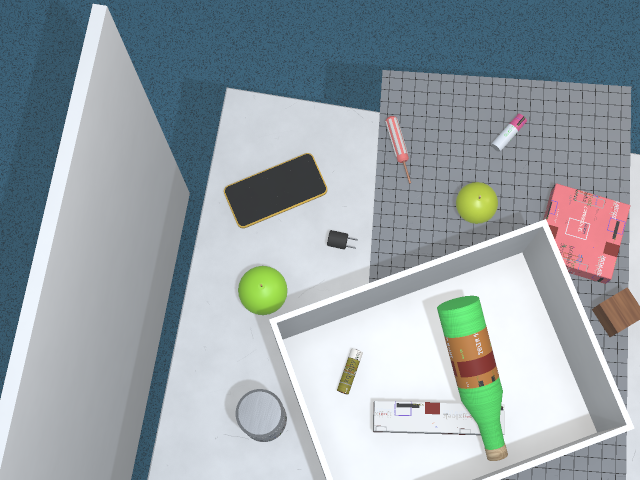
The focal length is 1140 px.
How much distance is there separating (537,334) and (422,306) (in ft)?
0.57

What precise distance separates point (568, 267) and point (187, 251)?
1.05 meters

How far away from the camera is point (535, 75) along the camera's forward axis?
2.59 metres

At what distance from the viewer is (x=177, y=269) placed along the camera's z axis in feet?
8.17

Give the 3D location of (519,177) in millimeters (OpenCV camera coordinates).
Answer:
(305, -95, 1743)

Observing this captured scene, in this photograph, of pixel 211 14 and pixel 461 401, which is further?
pixel 211 14

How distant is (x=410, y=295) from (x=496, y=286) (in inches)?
5.09

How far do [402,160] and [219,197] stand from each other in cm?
28.4

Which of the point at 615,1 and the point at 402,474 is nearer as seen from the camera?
the point at 402,474

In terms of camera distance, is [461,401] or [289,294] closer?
[461,401]

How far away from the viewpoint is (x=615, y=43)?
2603mm

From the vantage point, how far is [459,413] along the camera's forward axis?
1.62 m

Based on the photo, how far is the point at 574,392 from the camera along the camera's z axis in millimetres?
1666

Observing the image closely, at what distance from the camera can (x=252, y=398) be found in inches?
61.03

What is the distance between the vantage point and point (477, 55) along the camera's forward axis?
102.28 inches

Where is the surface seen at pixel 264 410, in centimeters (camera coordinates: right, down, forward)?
(-7.5, 23.1, 154.6)

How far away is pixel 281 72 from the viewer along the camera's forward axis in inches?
102.01
